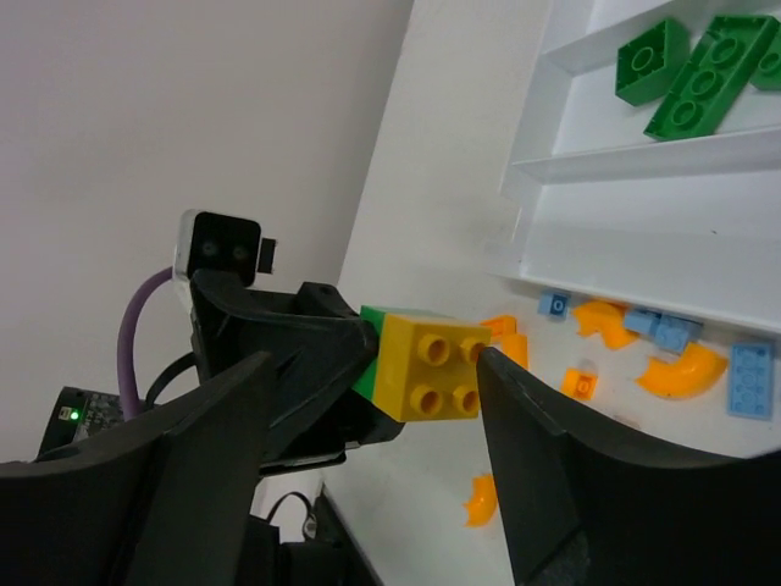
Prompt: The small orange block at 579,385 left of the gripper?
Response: no

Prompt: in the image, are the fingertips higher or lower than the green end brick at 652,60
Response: lower

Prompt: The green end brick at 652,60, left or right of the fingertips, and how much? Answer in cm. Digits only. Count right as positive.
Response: 14.8

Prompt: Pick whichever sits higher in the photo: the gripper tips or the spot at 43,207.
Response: the spot at 43,207

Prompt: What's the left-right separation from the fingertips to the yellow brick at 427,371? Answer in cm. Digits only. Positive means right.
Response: 1.6

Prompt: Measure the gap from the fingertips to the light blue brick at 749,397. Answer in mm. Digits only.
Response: 168

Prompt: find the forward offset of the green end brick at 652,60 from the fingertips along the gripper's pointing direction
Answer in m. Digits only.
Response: 0.184

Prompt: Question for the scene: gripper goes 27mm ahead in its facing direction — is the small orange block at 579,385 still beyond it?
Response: yes

